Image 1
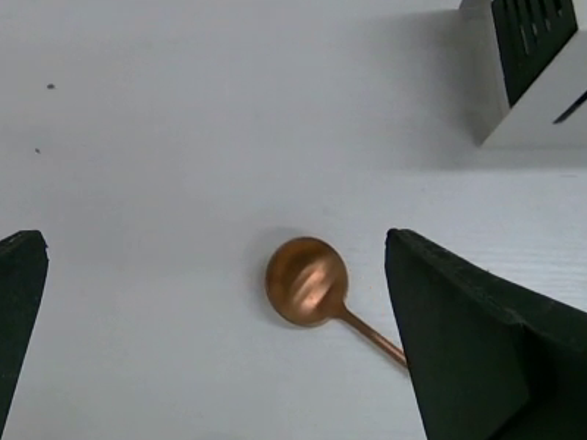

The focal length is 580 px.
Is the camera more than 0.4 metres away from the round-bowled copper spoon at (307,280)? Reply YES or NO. NO
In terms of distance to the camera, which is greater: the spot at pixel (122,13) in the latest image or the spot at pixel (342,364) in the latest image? the spot at pixel (122,13) in the latest image
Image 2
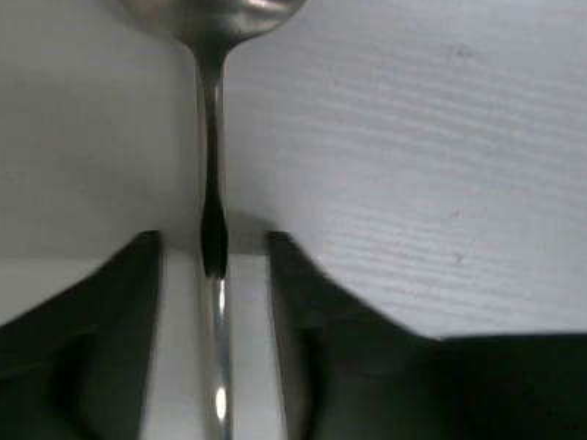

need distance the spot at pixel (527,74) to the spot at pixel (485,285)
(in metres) roughly 0.059 metres
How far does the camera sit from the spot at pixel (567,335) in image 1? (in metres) roughly 0.083 metres
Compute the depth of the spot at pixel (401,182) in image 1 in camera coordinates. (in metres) roughly 0.364 metres
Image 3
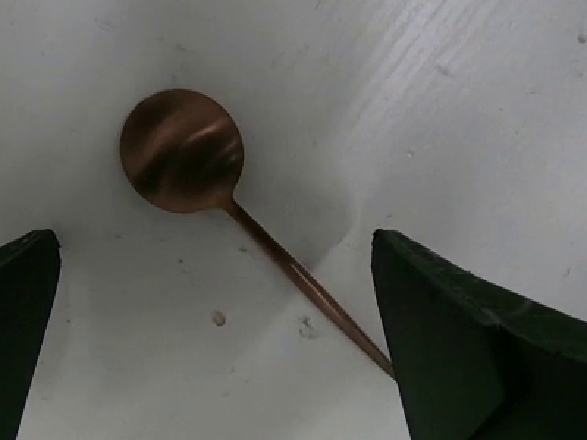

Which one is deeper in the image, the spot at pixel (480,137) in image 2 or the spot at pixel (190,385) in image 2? the spot at pixel (190,385) in image 2
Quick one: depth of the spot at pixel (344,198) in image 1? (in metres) roughly 0.360 metres
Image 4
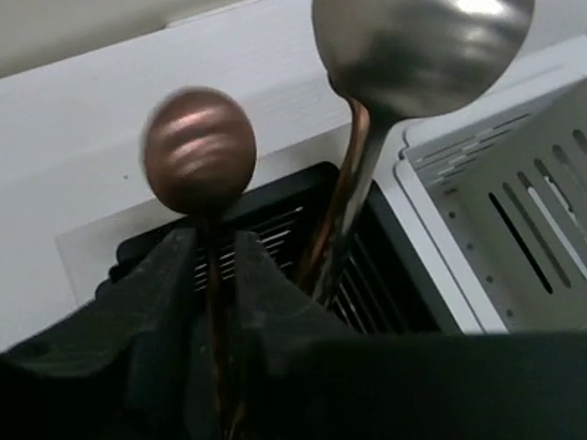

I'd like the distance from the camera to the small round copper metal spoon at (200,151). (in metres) roughly 0.136 metres
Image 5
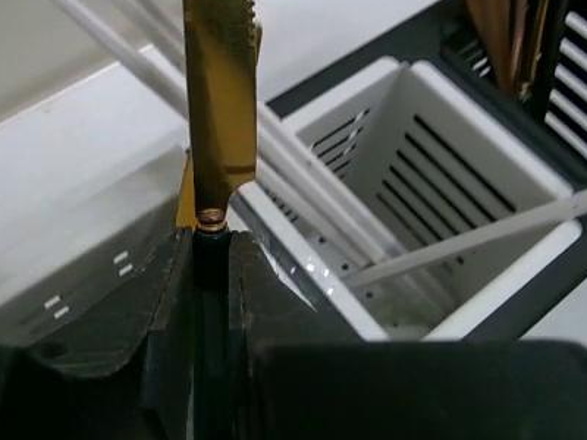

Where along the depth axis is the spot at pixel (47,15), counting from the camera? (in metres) roughly 0.294 metres
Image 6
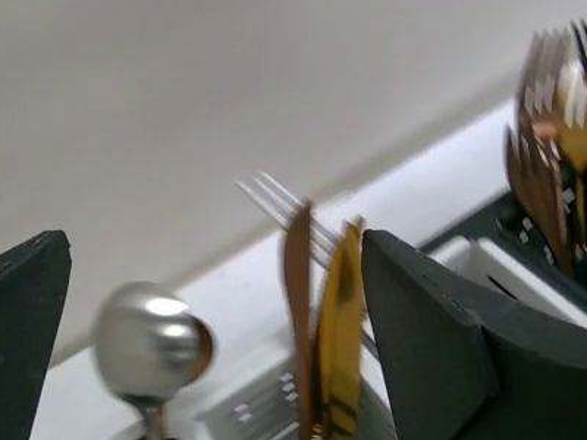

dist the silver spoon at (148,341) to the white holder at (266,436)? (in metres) roughly 0.123 metres
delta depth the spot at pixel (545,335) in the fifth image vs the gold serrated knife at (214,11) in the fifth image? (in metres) roughly 0.177 metres
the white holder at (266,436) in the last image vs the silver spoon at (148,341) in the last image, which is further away the white holder
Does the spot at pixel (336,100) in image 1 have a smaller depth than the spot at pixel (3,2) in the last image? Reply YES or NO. NO
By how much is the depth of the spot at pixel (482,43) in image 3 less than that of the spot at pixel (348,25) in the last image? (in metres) 0.262 metres
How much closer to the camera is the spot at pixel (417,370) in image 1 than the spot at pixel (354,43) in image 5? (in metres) 0.247 metres
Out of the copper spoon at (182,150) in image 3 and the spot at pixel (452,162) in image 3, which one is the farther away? the spot at pixel (452,162) in image 3
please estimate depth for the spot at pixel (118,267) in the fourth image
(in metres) roughly 0.152 metres
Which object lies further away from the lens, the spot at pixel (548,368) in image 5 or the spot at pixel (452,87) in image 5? the spot at pixel (452,87) in image 5
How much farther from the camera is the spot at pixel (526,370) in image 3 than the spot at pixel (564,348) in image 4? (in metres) 0.041 metres
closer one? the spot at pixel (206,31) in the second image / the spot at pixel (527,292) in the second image the spot at pixel (206,31) in the second image
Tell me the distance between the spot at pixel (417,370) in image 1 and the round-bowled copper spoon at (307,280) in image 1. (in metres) roughly 0.197 metres
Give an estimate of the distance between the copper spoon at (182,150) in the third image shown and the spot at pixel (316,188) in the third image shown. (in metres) roughly 0.038 metres
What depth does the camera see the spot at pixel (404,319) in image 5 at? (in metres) roughly 0.278 metres
